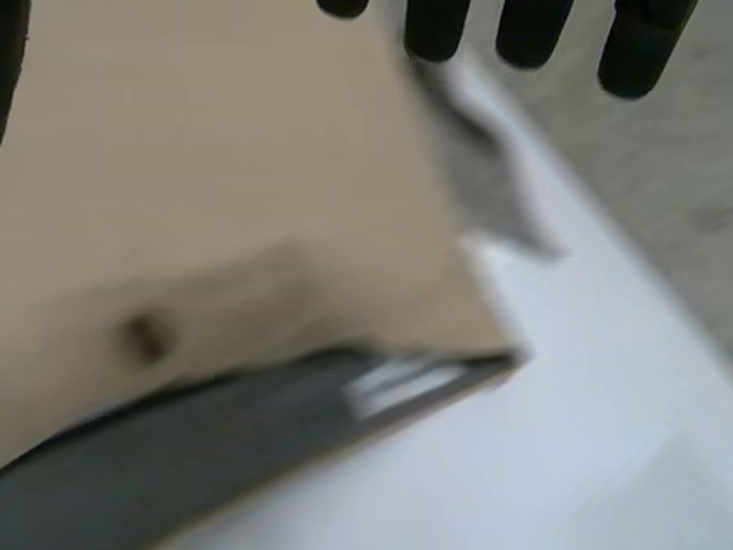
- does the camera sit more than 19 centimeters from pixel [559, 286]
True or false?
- true
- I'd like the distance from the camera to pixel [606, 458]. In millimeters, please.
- 359 millimeters
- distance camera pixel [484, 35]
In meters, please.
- 0.625 meters
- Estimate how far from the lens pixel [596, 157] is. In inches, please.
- 23.8 inches
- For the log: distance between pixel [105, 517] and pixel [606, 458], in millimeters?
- 257 millimeters
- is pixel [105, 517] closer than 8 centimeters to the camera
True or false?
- false
